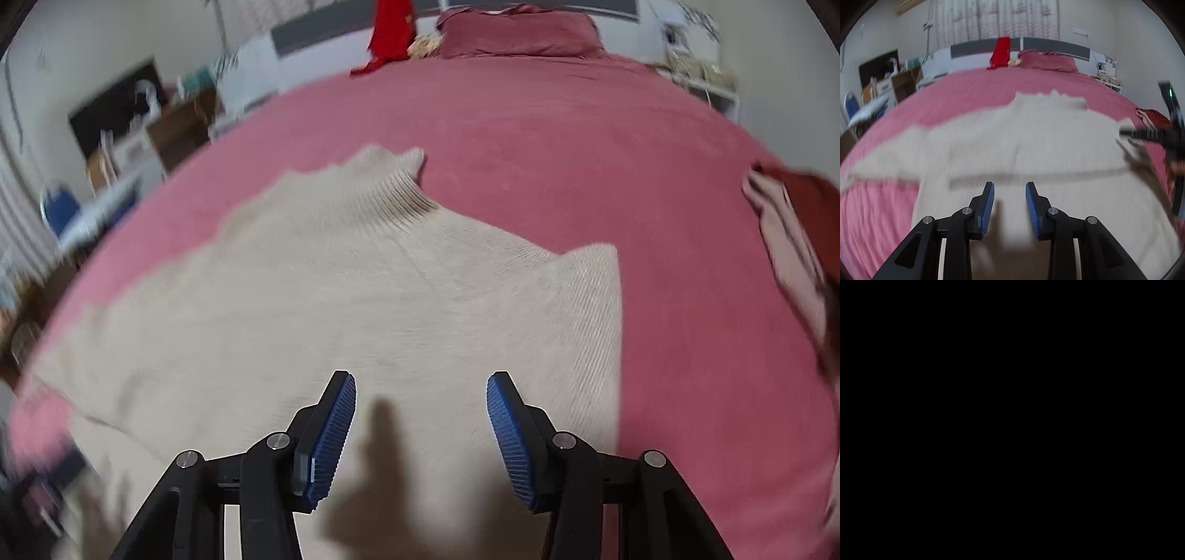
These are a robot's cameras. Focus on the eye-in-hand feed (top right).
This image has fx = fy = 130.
Input: Distance of the spot at pixel column 1098, row 63 from the lens? Answer in centimeters.
Output: Around 127.4 cm.
Input: Depth to the wooden cabinet at column 904, row 85, please. Answer in centimeters.
Output: Approximately 128.7 cm.
Input: distance from camera to the spot at pixel column 995, row 58? Answer in centimeters.
Output: About 129.8 cm from the camera.
Input: Is it the spot at pixel column 969, row 232 or the spot at pixel column 1091, row 170 that's farther from the camera?
Output: I think the spot at pixel column 1091, row 170.
Input: What's the extra depth of the spot at pixel column 1014, row 69 beyond the spot at pixel column 1073, row 167? Answer in centimeters.
Output: 93.6 cm.
Input: how far away is the spot at pixel column 995, row 58 from the wooden cabinet at column 904, row 85
Answer in centimeters.
Output: 134.6 cm or so.
